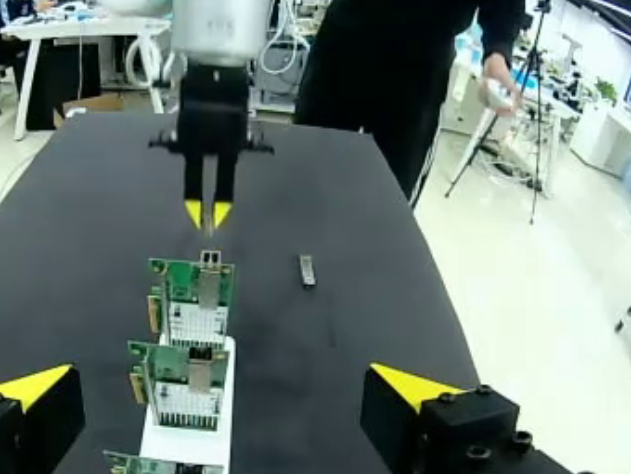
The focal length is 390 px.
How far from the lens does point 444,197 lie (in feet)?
7.64

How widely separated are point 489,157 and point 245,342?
307.3cm

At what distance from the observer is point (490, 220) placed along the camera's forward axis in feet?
7.43

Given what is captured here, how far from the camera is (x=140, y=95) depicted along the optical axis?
8.431 feet

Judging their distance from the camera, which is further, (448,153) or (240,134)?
(448,153)

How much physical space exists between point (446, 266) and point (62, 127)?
170.2 centimetres

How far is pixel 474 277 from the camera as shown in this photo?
6.003 ft

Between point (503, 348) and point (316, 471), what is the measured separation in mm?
1491

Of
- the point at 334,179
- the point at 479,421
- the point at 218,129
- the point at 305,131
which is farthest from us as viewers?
the point at 305,131

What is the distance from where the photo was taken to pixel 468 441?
7.3 cm

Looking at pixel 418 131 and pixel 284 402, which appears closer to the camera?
pixel 284 402

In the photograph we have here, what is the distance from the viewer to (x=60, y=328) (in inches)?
13.98

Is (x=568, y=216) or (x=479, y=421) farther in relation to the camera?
(x=568, y=216)

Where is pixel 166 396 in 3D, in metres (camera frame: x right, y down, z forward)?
(-0.105, 0.119, 0.256)

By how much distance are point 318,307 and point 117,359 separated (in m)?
0.23

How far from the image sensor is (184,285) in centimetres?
28.6

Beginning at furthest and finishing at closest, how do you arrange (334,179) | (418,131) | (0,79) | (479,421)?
1. (0,79)
2. (418,131)
3. (334,179)
4. (479,421)

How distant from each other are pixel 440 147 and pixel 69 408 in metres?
3.09

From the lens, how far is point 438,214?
2178mm

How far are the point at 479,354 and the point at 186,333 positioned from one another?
4.798ft

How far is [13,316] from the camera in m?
0.34

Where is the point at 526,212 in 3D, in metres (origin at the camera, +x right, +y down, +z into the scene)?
(1.481, -0.160, 2.451)

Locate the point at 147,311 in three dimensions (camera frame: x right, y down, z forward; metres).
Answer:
(-0.185, 0.084, 0.404)
